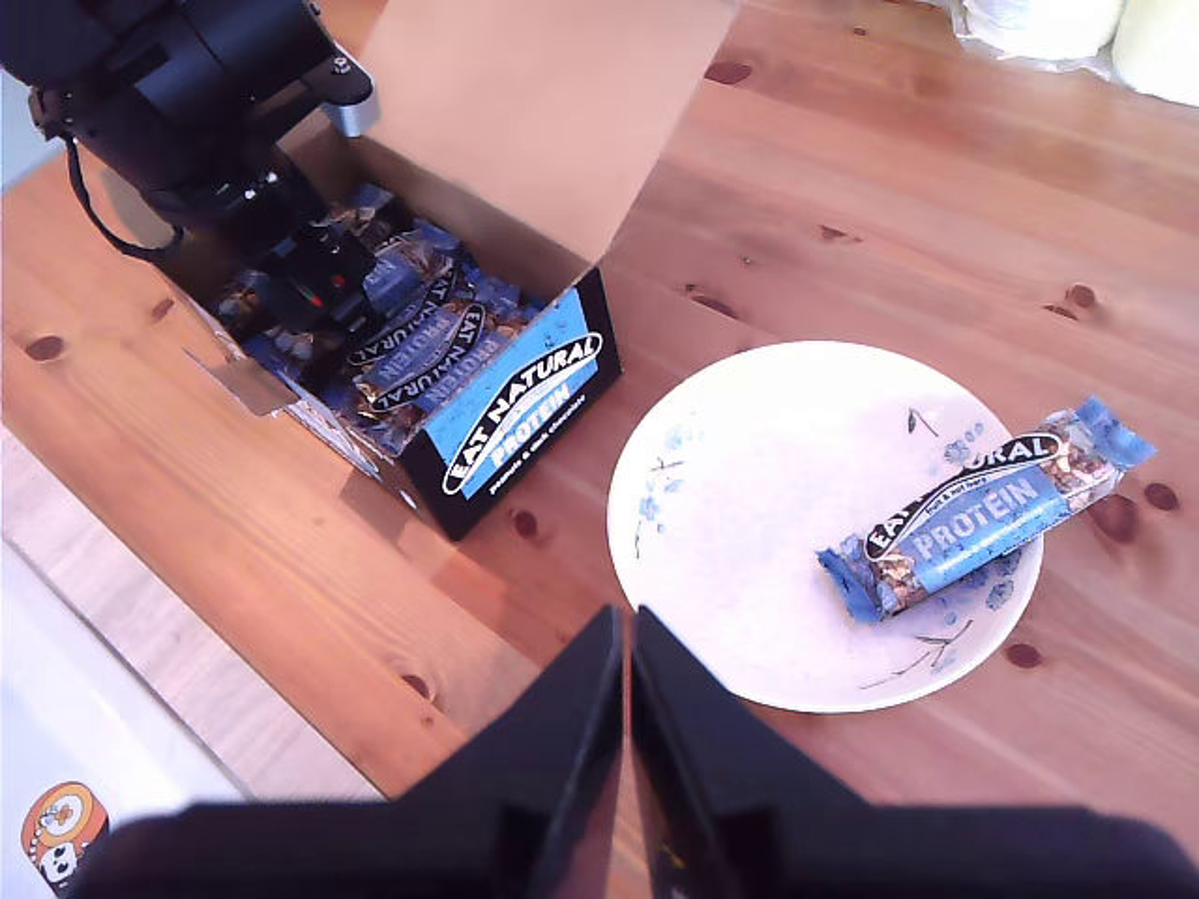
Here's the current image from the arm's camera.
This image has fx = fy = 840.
The plate at column 793, row 444 to the shiny blue-wrapped snackbar at column 1055, row 469, how far? A rough figure will do.
13 centimeters
Judging by the image, how wide do you think the shiny blue-wrapped snackbar at column 1055, row 469 is? A rough figure will do.
4 centimeters
What is the depth value of the shiny blue-wrapped snackbar at column 1055, row 469? A rough figure will do.
35 centimeters
depth of the plate at column 793, row 444
A rough figure will do.
44 centimeters
The shiny blue-wrapped snackbar at column 1055, row 469 — real length? A rough figure will do.
14 centimeters
